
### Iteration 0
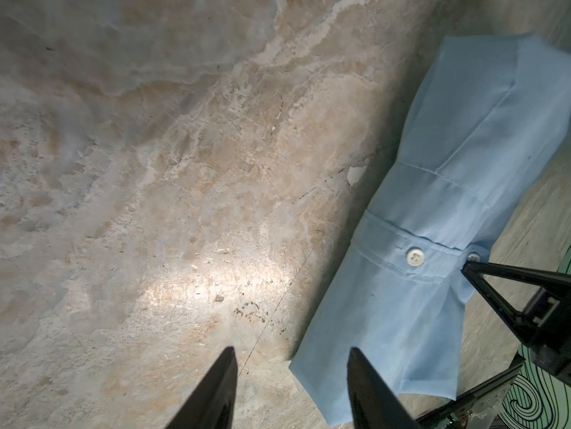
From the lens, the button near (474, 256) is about 24.8 centimeters away.

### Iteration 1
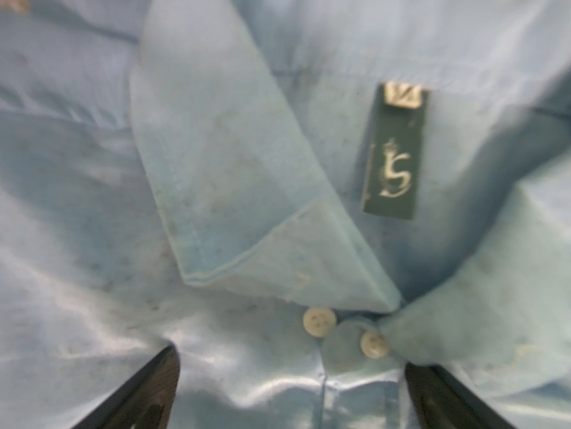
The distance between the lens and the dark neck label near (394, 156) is 7.7 centimeters.
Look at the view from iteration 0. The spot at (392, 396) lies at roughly 6.6 centimeters from the camera.
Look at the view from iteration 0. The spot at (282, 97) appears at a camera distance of 15.9 centimeters.
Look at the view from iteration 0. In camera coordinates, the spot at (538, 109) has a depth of 15.4 centimeters.
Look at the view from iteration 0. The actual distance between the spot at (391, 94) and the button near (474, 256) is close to 18.3 centimeters.
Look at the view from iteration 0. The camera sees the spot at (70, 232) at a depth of 13.6 centimeters.
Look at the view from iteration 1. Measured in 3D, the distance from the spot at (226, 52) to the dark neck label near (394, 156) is 6.0 centimeters.
